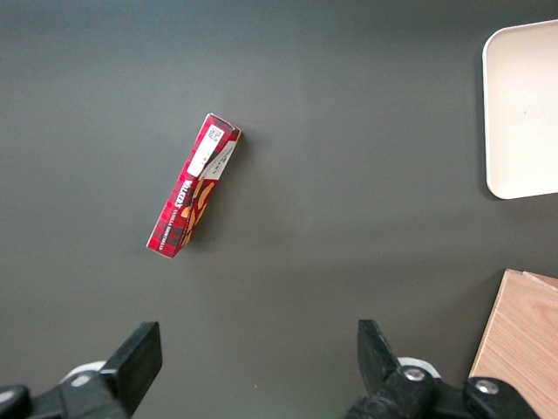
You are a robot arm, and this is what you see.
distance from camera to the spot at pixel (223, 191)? Around 569 mm.
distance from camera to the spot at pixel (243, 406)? Around 635 mm.
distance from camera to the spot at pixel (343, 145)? Around 555 mm.
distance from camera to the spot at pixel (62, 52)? Around 530 mm.
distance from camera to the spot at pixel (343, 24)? Around 523 mm.
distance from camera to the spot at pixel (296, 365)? Around 623 mm.
